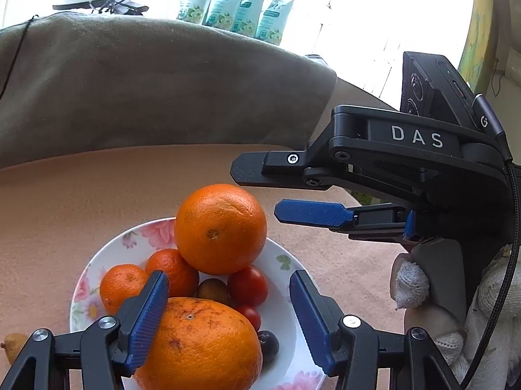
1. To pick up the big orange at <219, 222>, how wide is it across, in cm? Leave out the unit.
6.0
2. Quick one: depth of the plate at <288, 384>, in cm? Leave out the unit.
12.2
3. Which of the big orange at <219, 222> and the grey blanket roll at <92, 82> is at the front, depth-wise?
big orange
